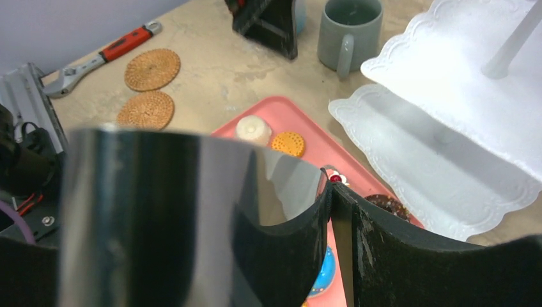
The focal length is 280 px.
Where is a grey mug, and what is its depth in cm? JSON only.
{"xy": [341, 35], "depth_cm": 41.0}
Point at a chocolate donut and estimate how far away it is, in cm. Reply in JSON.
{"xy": [383, 198], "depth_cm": 33.1}
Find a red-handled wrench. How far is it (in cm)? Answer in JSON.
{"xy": [72, 73], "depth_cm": 52.6}
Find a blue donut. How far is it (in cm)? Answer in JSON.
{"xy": [328, 275], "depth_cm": 29.5}
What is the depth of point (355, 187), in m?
0.37
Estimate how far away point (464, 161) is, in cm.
36.6
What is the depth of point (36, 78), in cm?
54.0
